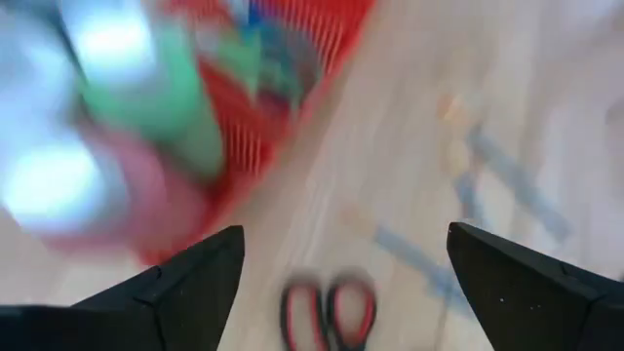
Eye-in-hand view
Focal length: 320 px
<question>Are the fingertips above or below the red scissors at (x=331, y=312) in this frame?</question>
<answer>above</answer>
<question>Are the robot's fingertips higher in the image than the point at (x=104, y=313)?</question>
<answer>yes</answer>
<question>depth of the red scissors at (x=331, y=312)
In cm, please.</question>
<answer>25 cm</answer>
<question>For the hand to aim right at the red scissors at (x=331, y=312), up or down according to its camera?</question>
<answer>down</answer>
